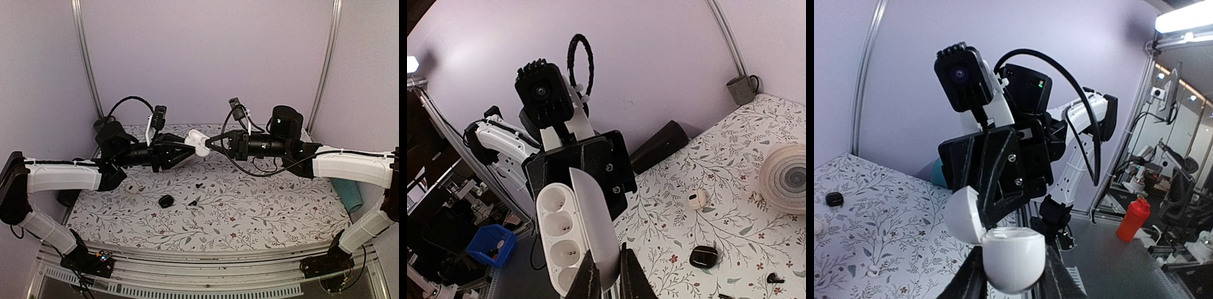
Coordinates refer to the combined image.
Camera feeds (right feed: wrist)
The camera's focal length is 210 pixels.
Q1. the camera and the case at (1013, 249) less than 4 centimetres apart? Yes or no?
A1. No

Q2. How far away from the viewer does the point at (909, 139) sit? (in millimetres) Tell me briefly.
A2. The range from the camera to the point at (909, 139) is 728 millimetres.

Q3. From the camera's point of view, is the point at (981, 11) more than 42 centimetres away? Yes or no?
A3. Yes

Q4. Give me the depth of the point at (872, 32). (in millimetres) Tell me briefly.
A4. The point at (872, 32) appears at a camera distance of 591 millimetres.

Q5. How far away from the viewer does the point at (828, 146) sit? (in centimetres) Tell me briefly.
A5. The camera sees the point at (828, 146) at a depth of 55.9 centimetres.

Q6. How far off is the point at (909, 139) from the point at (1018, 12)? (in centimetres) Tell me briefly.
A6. As the crow flies, the point at (1018, 12) to the point at (909, 139) is 59.5 centimetres.

